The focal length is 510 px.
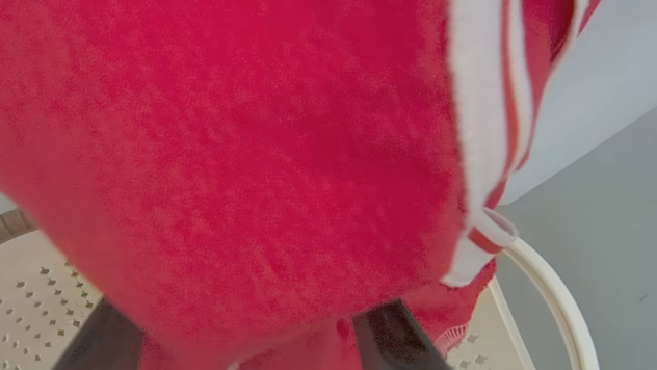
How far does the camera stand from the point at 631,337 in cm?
42.5

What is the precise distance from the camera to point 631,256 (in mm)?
459

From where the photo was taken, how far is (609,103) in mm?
284

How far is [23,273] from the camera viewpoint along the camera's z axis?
214mm

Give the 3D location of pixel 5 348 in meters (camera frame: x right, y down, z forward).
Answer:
(-0.161, 0.082, 0.233)

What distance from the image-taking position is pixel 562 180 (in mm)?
473

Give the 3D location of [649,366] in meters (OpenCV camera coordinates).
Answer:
(0.244, 0.139, 0.417)

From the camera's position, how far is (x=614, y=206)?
0.479m

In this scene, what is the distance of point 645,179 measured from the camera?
1.652 ft

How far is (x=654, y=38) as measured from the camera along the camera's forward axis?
0.228 m

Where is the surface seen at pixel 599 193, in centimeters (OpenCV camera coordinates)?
(23.4, 0.8, 47.8)

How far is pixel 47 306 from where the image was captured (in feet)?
0.798
